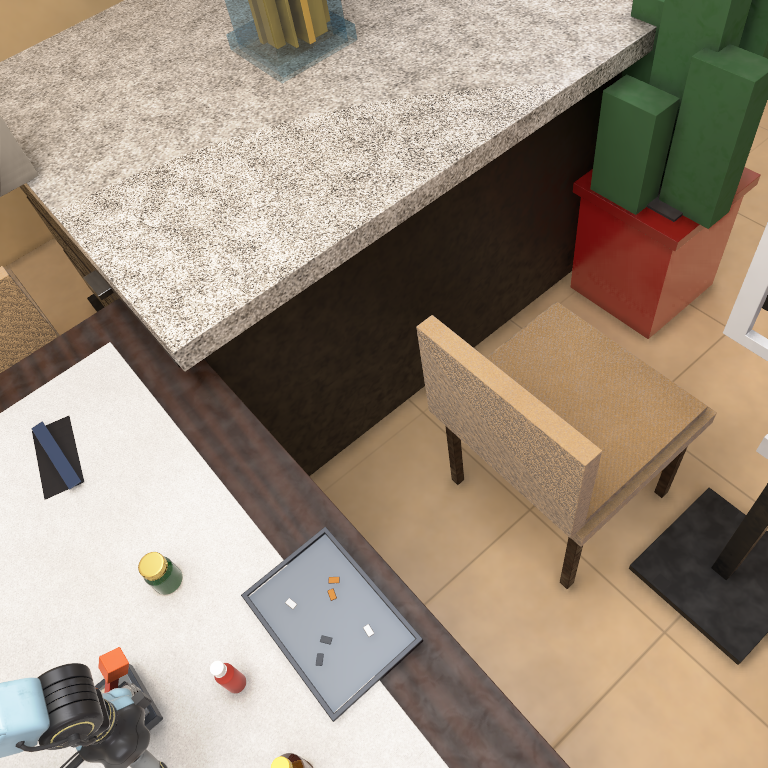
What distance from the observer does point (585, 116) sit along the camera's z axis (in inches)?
85.97

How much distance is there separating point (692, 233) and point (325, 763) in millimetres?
1760

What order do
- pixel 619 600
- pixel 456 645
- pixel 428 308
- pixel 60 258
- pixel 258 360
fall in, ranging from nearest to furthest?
pixel 456 645
pixel 258 360
pixel 619 600
pixel 428 308
pixel 60 258

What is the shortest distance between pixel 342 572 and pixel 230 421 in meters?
0.464

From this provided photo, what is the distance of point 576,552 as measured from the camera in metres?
1.844

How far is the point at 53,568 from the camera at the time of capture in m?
1.483

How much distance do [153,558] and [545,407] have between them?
2.728ft

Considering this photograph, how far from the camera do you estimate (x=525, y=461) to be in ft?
5.292

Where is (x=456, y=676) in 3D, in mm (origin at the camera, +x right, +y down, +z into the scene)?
(128, 518, 1268)

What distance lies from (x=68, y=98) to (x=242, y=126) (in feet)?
2.025

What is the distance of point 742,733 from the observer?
1810 mm

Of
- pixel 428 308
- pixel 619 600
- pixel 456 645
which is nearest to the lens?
pixel 456 645

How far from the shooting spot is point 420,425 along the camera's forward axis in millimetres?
2452

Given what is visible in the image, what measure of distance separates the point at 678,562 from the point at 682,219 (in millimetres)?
1013

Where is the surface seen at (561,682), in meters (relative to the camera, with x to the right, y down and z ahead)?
(0.479, 0.805, 1.933)

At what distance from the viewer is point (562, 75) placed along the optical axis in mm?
1896

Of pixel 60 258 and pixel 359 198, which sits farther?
pixel 60 258

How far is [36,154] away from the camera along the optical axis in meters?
2.009

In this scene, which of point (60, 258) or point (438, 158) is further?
point (60, 258)

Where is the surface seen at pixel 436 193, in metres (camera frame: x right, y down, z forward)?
(0.130, -0.472, 1.776)

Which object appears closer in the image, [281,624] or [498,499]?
[281,624]

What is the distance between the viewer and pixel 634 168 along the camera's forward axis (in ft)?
6.825

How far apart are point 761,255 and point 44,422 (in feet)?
5.088
